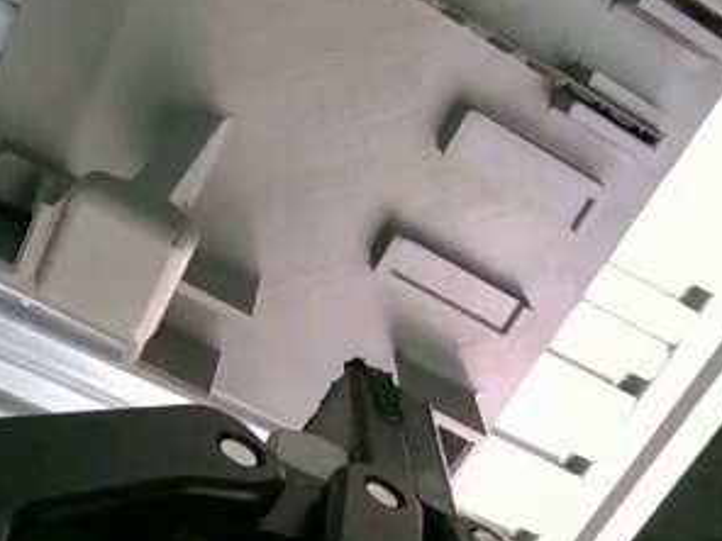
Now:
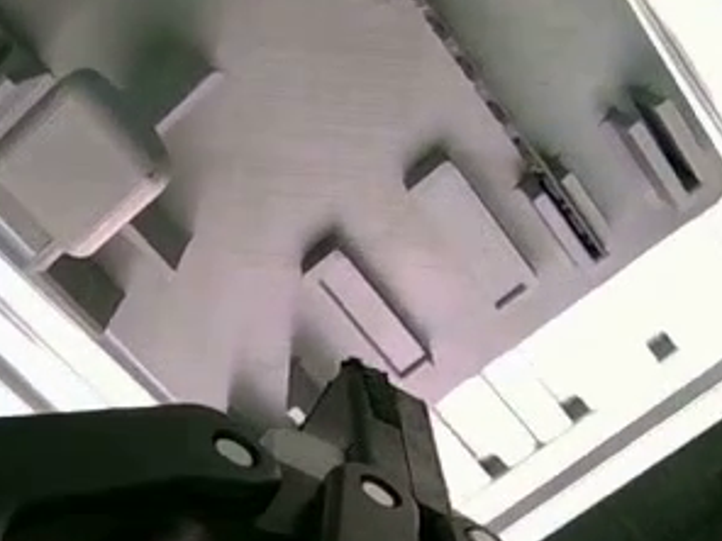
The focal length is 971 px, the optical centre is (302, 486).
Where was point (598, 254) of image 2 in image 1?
[654, 139]
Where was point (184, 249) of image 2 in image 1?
[256, 291]
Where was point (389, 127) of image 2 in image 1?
[403, 102]
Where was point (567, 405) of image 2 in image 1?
[686, 298]
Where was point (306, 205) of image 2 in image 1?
[353, 206]
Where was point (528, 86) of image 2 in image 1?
[523, 6]
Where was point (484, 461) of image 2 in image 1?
[622, 384]
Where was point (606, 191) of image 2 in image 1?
[639, 74]
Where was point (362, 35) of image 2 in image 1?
[345, 28]
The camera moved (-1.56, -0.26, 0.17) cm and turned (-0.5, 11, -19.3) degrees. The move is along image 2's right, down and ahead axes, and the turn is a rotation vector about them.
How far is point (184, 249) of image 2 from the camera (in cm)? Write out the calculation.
Match in image 1: (256, 291)
Lens distortion: small
Without the rotation = (256, 291) rotated by (0.5, -11, 19.3) degrees = (140, 242)
Parallax in x = 140 - 184 = -44 px
Pixels from centre = 140 - 302 = -162 px
Depth = (focal length * move right - pixels from centre * move ahead) / parallax = (971 * (-1.56) - (-162) * 0.17) / (-44) = (-1514.76 - (-27.54)) / (-44) = -1487.22 / (-44) = 33.8 cm
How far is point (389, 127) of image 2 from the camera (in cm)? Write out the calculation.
Match in image 1: (403, 102)
Lens distortion: small
Without the rotation = (403, 102) rotated by (0.5, -11, 19.3) degrees = (341, 121)
Parallax in x = 341 - 389 = -48 px
Pixels from centre = 341 - 302 = 39 px
Depth = (focal length * move right - pixels from centre * move ahead) / parallax = (971 * (-1.56) - 39 * 0.17) / (-48) = (-1514.76 - 6.63) / (-48) = -1521.39 / (-48) = 31.7 cm
